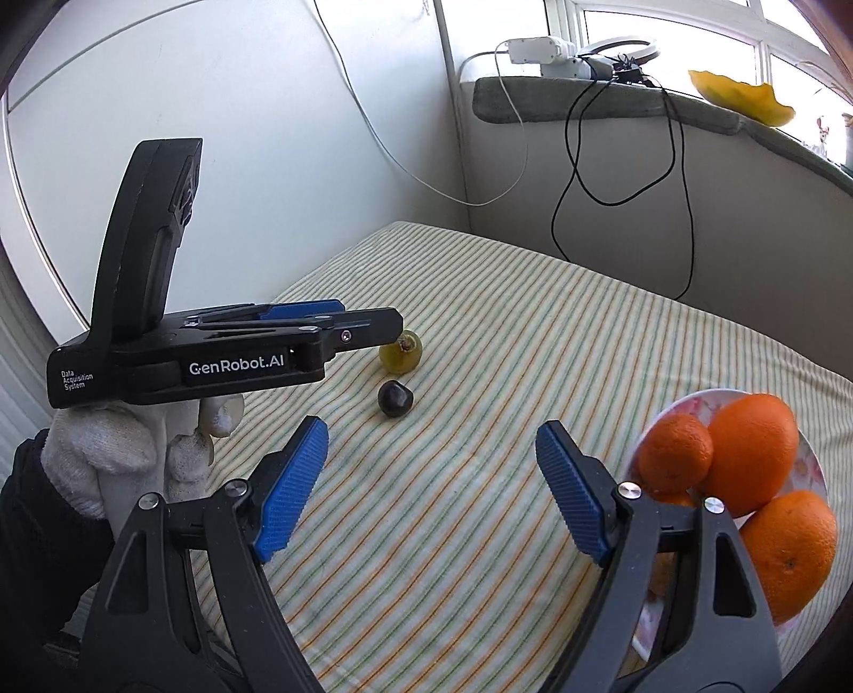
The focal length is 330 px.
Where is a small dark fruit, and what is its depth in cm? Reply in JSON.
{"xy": [395, 398], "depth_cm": 21.5}
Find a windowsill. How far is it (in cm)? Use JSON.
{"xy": [540, 99], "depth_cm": 37.5}
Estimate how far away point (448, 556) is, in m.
0.145
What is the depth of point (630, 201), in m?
0.385
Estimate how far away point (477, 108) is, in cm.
44.3
